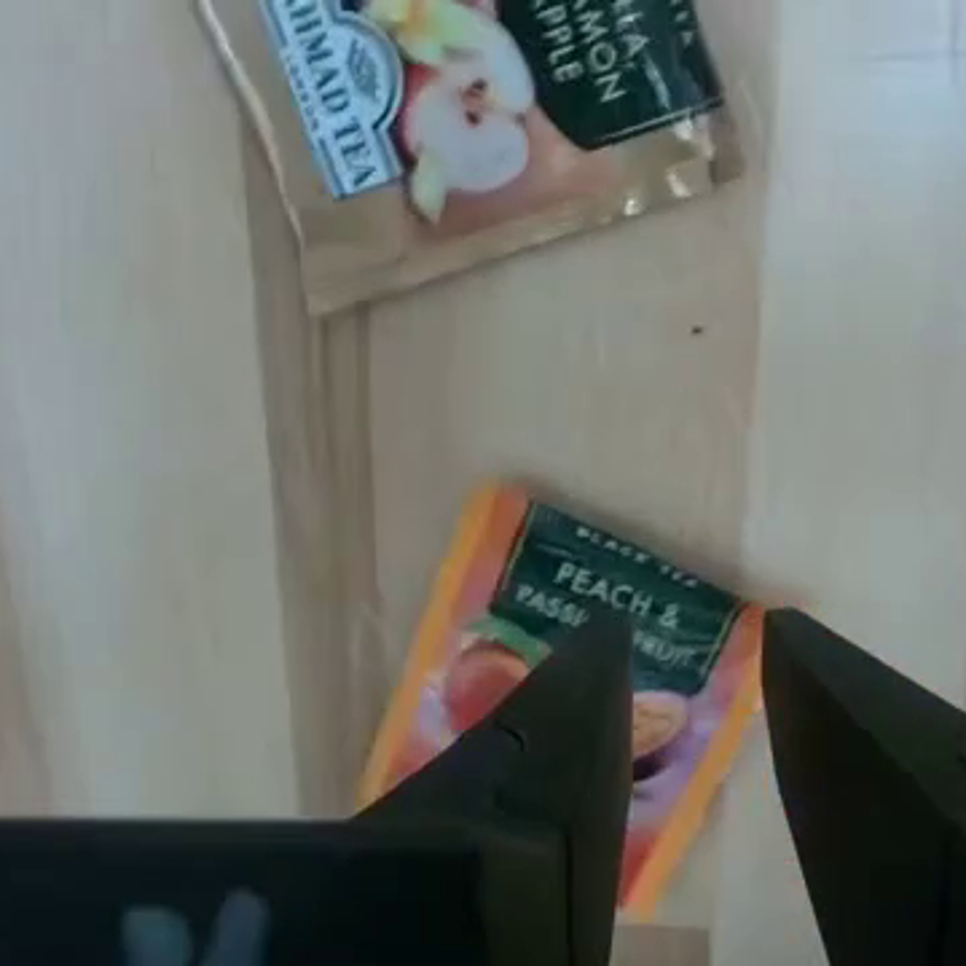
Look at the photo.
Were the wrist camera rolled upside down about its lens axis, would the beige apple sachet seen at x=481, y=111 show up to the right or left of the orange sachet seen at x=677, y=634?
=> right
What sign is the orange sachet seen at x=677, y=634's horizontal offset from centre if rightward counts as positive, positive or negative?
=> positive
